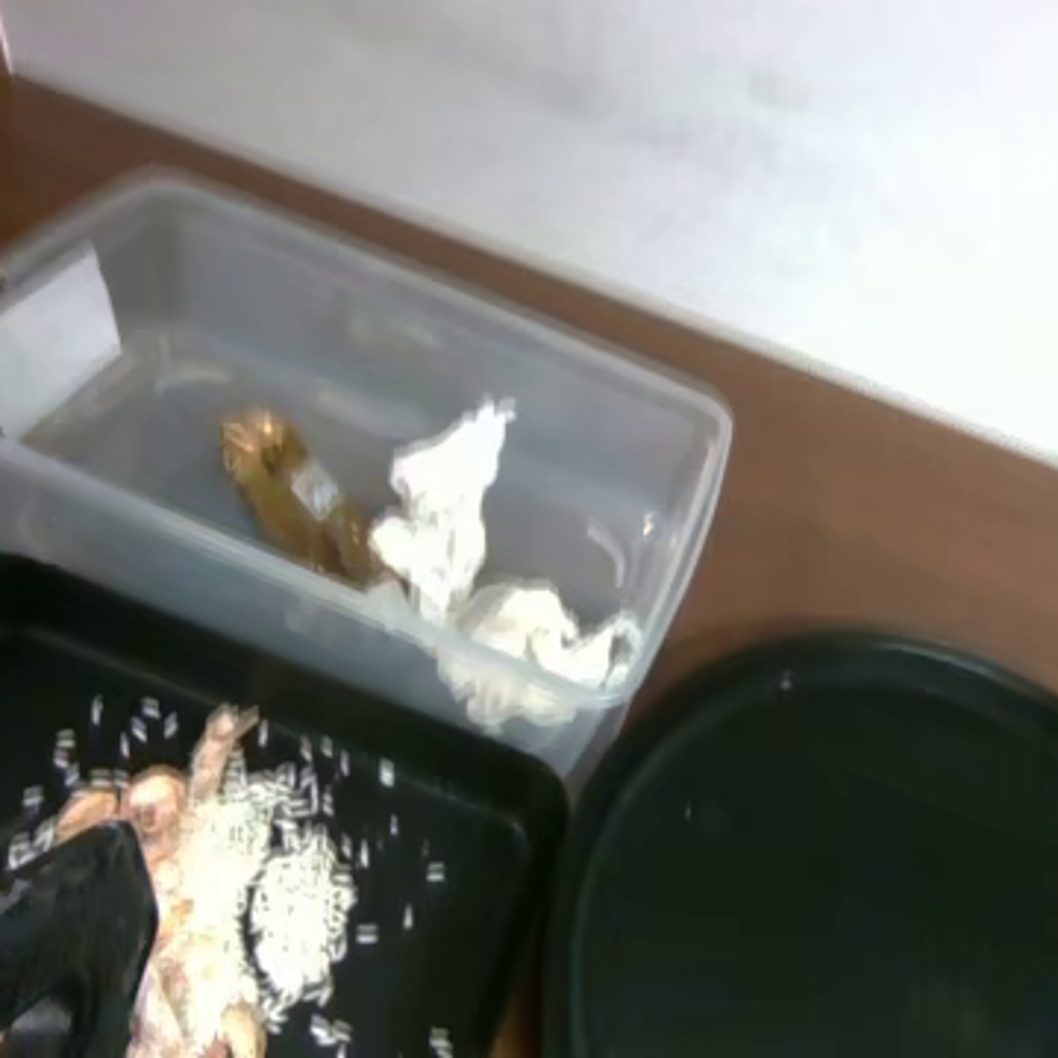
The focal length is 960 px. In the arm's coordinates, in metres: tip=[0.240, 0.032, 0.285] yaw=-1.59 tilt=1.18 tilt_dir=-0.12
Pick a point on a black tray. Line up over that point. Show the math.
Black tray: pixel (16, 642)
Where the gripper would land: below the picture
Error right in the picture ≈ -0.189 m
Error up in the picture ≈ 0.187 m
Picture right, in the arm's axes = (cos(yaw), sin(yaw)) = (cos(-1.59), sin(-1.59)) = (-0.019, -1.000)
Picture up, in the arm's axes = (-sin(yaw), cos(yaw)) = (1.000, -0.019)
Move = error right × picture right + error up × picture up = -0.189 × (-0.019, -1.000) + 0.187 × (1.000, -0.019) = (0.191, 0.185) m
Goal = tip + move = (0.240, 0.032) + (0.191, 0.185) = (0.431, 0.217) m
Length of the move = √(0.191² + 0.185²) = 0.266 m
Lined up before the move (within 0.02 m)? 0.266 ≥ 0.02, so no
